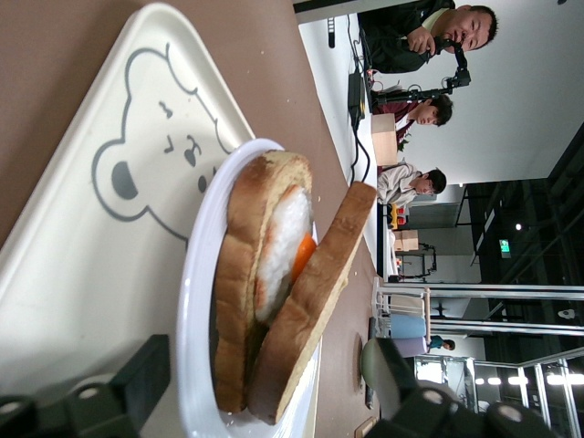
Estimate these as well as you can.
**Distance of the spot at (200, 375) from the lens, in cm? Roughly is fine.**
About 15 centimetres

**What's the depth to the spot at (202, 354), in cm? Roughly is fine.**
About 15 centimetres

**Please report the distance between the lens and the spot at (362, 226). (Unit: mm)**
About 218 millimetres

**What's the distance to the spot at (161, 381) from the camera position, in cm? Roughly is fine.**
About 14 centimetres

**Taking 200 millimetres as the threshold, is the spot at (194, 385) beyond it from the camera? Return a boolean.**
False

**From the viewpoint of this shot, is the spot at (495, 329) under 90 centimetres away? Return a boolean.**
False

